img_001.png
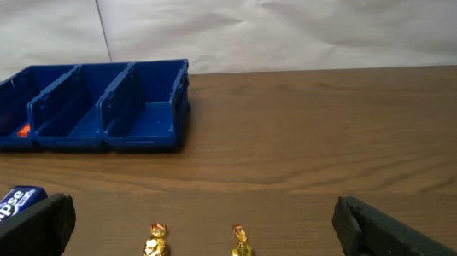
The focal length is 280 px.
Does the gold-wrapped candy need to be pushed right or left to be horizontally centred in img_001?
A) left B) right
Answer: B) right
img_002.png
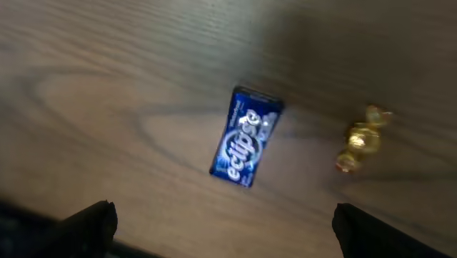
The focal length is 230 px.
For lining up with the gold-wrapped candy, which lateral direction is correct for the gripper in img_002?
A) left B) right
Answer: B) right
